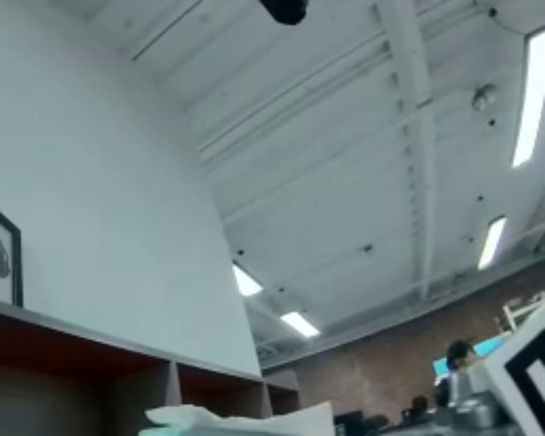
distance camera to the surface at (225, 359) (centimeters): 77.8
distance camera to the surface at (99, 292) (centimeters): 47.5
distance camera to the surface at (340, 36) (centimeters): 192.6
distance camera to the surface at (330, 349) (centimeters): 529.3
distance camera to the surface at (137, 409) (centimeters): 32.4
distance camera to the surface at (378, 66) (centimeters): 215.4
